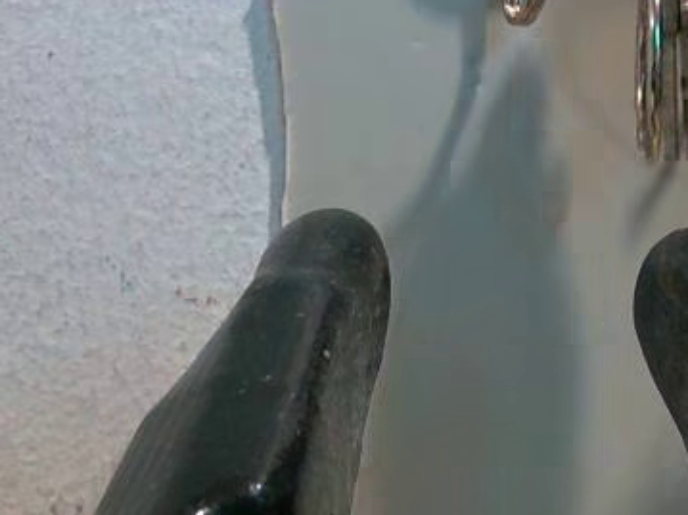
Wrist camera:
Let me check the distance from pixel 154,355 to pixel 326,299. I need it in cm. Digits only.

10.3

How far does the camera sit from pixel 321,35? I need it in cm. Digits only.

16.1

What depth does the camera see pixel 0,443 at? I need it in cm. Digits only.

16.7

